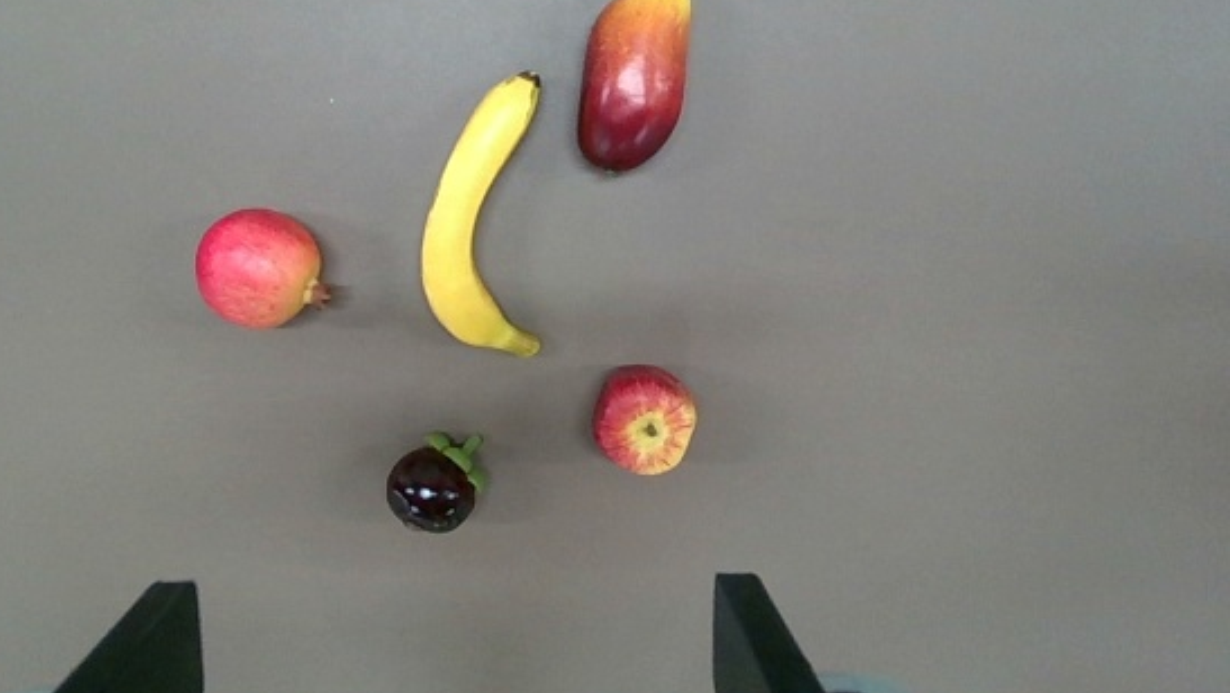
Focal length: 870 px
### how wide the streaked red apple at column 646, row 419 is? (Unit: cm) Round it.
6 cm.

### Can you estimate how wide the dark mangosteen at column 430, row 482 actually is? (Unit: cm) Round it.
6 cm.

### please estimate depth for the oblong red-yellow mango at column 637, row 70
(Unit: cm) Round it.
52 cm.

### the pinker round fruit at column 259, row 268 how wide
(Unit: cm) Round it.
8 cm.

### please estimate depth for the yellow banana at column 473, row 212
(Unit: cm) Round it.
57 cm.

